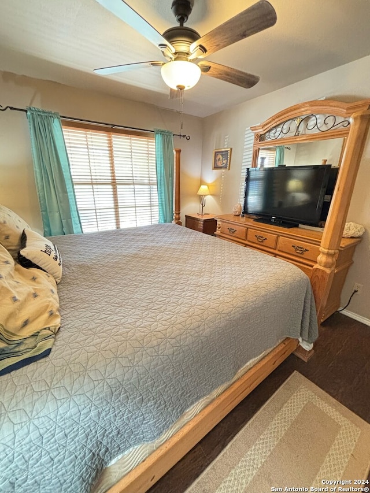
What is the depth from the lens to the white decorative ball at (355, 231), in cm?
194.6
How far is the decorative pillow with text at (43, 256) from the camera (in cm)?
118.9
